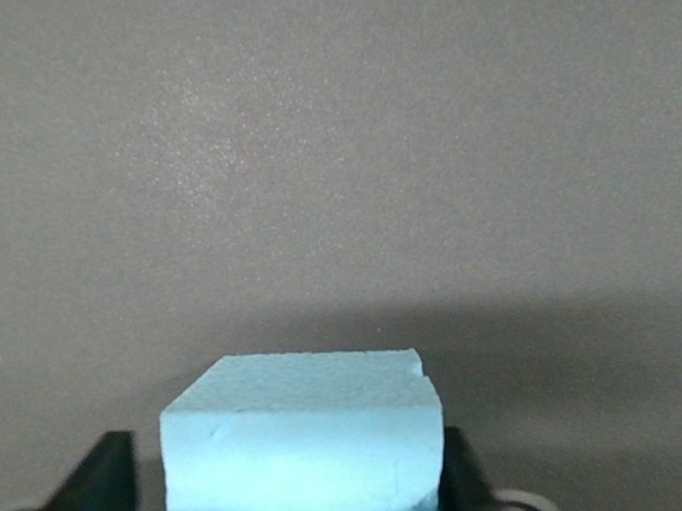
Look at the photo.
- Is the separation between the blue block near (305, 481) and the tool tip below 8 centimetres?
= Yes.
